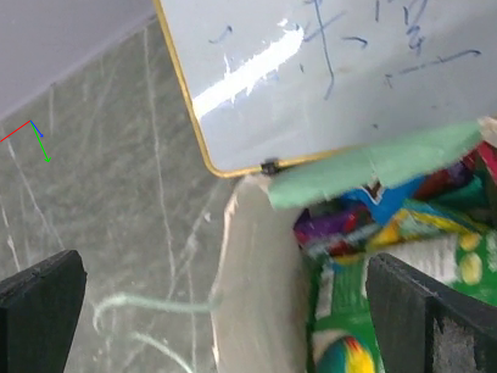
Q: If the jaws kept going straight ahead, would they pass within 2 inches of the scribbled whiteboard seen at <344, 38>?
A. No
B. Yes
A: A
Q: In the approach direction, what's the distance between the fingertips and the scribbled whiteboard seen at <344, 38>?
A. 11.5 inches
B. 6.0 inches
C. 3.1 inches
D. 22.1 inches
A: A
